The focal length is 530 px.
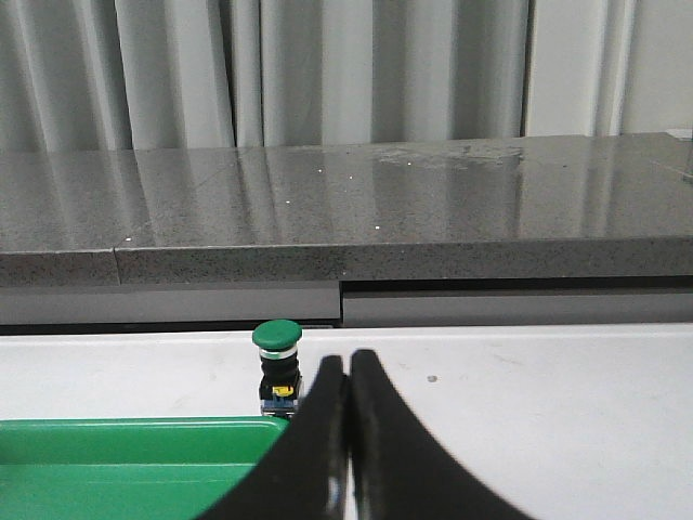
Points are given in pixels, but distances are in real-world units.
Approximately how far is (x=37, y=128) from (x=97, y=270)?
2.585 feet

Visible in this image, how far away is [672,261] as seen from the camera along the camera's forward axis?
517 millimetres

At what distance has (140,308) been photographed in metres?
0.58

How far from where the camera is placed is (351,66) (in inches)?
42.61

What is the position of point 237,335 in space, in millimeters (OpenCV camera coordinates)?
(-112, 93, 566)

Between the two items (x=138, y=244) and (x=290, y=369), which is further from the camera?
(x=138, y=244)

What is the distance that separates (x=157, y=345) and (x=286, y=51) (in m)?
0.72

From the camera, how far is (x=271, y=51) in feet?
3.46

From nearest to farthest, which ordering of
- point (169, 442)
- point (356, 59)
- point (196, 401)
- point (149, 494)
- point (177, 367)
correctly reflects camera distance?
1. point (149, 494)
2. point (169, 442)
3. point (196, 401)
4. point (177, 367)
5. point (356, 59)

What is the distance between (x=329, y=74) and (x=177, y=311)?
2.290 ft

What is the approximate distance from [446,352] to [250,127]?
75.6 centimetres

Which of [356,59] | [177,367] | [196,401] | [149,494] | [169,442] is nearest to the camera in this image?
[149,494]

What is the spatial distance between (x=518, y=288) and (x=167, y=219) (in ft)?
1.33

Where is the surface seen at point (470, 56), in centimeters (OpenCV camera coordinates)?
(25.4, -38.0, 106.9)

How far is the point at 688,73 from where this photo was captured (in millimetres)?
1043

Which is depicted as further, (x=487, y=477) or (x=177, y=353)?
(x=177, y=353)

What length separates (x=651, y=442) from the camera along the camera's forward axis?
39.4 cm

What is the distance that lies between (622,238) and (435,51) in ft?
2.20

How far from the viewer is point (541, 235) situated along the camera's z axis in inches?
20.83

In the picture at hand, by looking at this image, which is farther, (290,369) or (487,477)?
(290,369)

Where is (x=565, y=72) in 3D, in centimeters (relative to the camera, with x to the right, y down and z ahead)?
(43.6, -34.3, 105.1)

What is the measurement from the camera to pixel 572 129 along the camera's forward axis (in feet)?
3.57

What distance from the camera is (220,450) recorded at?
1.273ft
